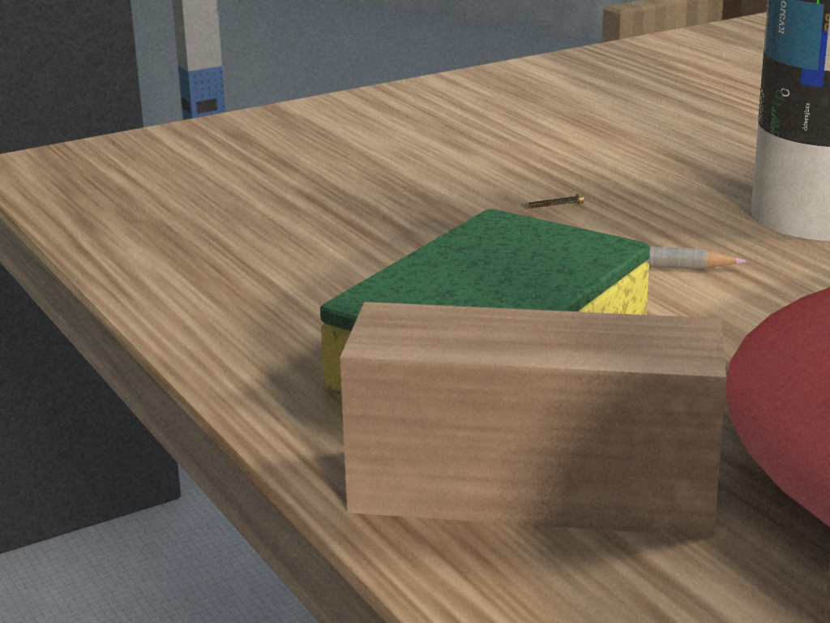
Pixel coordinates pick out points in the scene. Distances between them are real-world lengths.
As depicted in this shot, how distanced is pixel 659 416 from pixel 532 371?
3.6cm

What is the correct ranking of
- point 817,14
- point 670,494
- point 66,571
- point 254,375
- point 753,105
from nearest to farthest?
1. point 670,494
2. point 254,375
3. point 817,14
4. point 753,105
5. point 66,571

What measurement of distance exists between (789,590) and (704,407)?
5.2cm

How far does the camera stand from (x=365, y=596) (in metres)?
0.392

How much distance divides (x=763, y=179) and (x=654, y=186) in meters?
0.063

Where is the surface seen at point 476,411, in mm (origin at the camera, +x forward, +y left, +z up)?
(406, -17, -27)

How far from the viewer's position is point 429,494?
42.0cm

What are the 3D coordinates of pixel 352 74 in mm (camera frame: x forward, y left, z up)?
(3263, 139, 523)

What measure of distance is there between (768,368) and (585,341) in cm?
8.6

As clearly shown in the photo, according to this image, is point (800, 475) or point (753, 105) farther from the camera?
point (753, 105)

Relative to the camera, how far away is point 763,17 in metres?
0.941

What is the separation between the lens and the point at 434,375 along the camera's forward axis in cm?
40.3

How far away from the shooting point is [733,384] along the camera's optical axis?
453 mm

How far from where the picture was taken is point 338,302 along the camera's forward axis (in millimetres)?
484

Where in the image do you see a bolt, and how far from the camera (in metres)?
[558, 201], 0.643 metres

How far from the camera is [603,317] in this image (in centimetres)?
42.5

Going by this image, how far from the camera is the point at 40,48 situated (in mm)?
1414

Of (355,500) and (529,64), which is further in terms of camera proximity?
(529,64)
